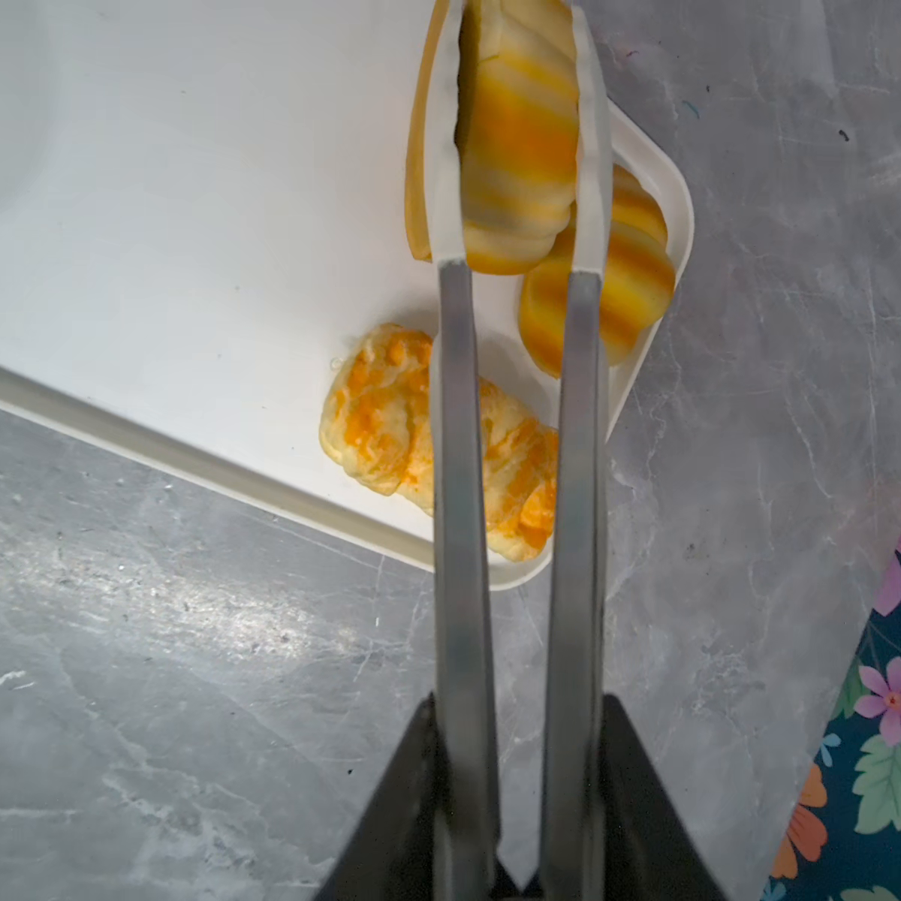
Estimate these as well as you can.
Starting your eye at the flaky pale-and-orange pastry at (408, 421) in the image and moving it to the striped yellow roll at (636, 280), does your gaze move left or right?

Right.

Reading the scene right to left like a line of text, which comes first, the flaky pale-and-orange pastry at (408, 421) or the striped yellow roll at (636, 280)?

The striped yellow roll.

